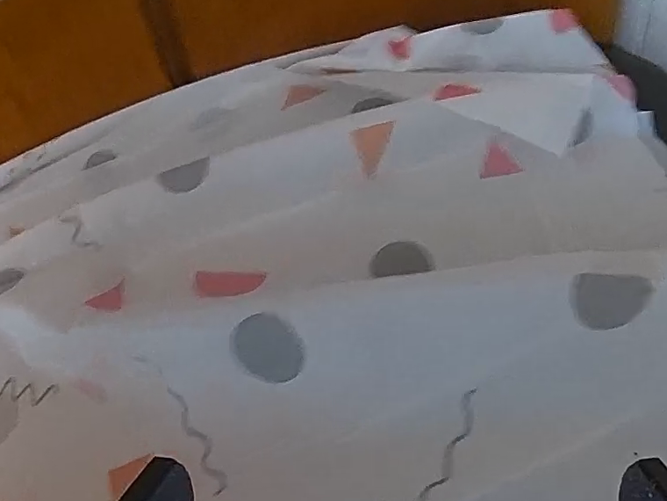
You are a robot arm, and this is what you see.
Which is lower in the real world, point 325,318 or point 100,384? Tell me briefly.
Point 100,384 is lower.

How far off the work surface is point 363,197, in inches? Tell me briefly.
It's 0.0 in up.

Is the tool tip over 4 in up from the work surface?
No.

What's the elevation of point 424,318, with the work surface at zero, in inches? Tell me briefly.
It's 1.3 in up.

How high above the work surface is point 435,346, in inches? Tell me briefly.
It's 1.0 in up.

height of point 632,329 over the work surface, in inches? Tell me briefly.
It's 1.5 in up.

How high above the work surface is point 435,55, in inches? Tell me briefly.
It's 1.1 in up.

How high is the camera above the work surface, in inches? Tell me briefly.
The camera is at 8.1 in.

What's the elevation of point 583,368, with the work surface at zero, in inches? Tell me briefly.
Its height is 0.9 in.

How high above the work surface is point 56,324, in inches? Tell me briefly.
It's 0.7 in up.

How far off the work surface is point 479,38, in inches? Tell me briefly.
It's 1.7 in up.

